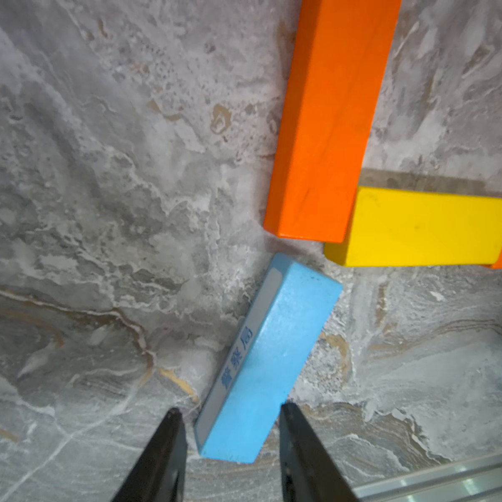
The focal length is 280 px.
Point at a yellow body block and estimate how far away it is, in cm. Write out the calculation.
Location: (408, 229)
Edges: (416, 265), (422, 192)
Span in the image = √((422 − 416)² + (265 − 192)²) = 73 px
Real span ≈ 2.9 cm
Distance = focal length × real span ÷ span in the image = 280 × 2.9 ÷ 73 = 11.1 cm
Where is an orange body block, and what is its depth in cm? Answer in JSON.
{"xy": [344, 35], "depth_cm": 8.8}
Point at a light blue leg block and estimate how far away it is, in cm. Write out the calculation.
Location: (296, 295)
Edges: (215, 459), (310, 269)
Span in the image = √((310 − 215)² + (459 − 269)²) = 212 px
Real span ≈ 8.6 cm
Distance = focal length × real span ÷ span in the image = 280 × 8.6 ÷ 212 = 11.4 cm
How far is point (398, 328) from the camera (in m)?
0.15
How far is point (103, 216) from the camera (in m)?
0.10
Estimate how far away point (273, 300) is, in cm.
10.8
